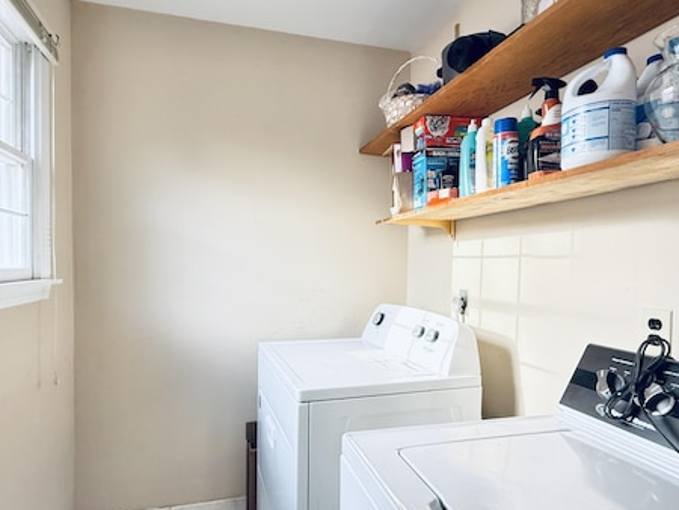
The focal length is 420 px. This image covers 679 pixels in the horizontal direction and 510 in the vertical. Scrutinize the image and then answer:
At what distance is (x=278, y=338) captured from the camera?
7.01 ft

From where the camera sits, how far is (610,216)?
3.88 feet

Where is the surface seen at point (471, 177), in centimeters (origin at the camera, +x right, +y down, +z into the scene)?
(42, -24, 140)

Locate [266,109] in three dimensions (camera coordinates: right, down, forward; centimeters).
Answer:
(-37, -72, 216)

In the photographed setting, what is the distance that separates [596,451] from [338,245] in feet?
4.95

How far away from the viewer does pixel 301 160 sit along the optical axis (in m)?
2.20

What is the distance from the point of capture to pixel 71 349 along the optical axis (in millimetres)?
1840

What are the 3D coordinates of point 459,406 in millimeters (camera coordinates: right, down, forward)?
(395, 508, 1390)

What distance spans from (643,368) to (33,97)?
2.11m

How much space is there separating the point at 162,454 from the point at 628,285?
2.03 metres

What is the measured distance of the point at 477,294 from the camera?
1705 mm

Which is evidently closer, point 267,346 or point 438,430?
point 438,430

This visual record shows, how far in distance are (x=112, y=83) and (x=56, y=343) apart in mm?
1188

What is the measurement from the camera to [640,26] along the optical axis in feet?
3.63

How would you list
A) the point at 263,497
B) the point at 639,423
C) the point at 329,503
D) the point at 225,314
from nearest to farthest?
the point at 639,423 → the point at 329,503 → the point at 263,497 → the point at 225,314

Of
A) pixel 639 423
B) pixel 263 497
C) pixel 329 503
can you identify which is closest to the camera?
pixel 639 423

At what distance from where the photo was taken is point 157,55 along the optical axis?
2.02 m

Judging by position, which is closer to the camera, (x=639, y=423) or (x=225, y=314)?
(x=639, y=423)

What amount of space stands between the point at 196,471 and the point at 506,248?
178 centimetres

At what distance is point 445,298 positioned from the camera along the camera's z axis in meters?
1.93

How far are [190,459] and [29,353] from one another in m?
0.96

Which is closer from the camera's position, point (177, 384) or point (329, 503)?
point (329, 503)

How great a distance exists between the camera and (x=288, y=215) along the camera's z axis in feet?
7.11
